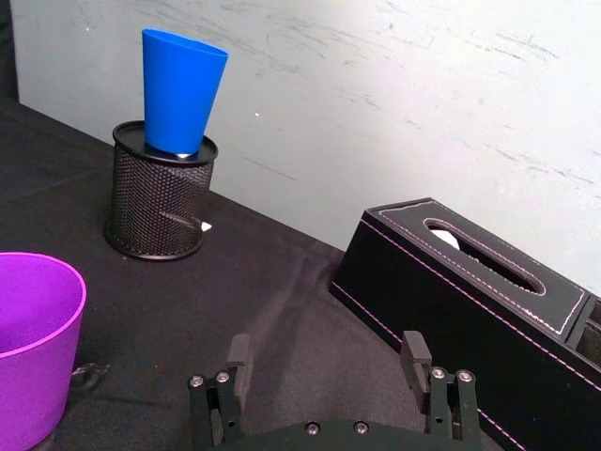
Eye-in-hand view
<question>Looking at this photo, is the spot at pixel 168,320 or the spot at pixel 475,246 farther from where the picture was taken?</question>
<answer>I think the spot at pixel 475,246.</answer>
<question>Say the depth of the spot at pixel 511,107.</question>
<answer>About 0.553 m from the camera.</answer>
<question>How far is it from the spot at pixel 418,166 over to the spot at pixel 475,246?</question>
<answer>It comes to 0.321 m.</answer>
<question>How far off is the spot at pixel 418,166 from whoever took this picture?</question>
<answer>Roughly 0.634 m from the viewpoint.</answer>
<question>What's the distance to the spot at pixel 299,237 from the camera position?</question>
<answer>0.438 m from the camera.</answer>
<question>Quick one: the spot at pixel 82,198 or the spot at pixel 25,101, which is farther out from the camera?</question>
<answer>My answer is the spot at pixel 25,101.</answer>
